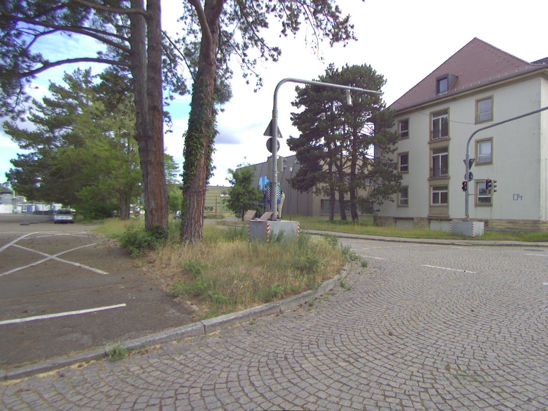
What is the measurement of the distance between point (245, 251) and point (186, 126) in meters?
4.20

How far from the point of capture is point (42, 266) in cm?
793

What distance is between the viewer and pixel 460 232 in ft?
65.5

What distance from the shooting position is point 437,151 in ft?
105

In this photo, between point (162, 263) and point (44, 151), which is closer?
point (162, 263)

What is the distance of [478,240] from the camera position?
1783 centimetres

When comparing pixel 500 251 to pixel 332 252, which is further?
pixel 500 251

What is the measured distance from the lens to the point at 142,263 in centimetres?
822

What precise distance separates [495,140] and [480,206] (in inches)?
213

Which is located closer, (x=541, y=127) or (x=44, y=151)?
(x=541, y=127)

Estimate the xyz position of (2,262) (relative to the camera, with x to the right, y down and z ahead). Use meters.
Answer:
(-6.40, 1.31, 8.29)

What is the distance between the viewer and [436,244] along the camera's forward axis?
584 inches

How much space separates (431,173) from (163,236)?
1145 inches

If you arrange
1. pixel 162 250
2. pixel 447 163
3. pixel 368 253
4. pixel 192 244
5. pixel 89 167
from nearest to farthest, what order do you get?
pixel 162 250
pixel 192 244
pixel 368 253
pixel 447 163
pixel 89 167

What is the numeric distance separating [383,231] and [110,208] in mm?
31535

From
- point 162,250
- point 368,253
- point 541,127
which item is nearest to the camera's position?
point 162,250

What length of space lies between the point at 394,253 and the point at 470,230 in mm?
10937

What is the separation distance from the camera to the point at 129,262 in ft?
27.7

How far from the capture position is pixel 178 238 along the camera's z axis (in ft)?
35.2

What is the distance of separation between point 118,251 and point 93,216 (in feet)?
103

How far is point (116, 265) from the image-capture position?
8.15 meters

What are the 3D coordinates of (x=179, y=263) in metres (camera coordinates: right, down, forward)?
(-1.95, 1.15, 7.08)

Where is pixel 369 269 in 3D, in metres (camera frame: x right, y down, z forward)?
(2.47, 1.57, 8.55)
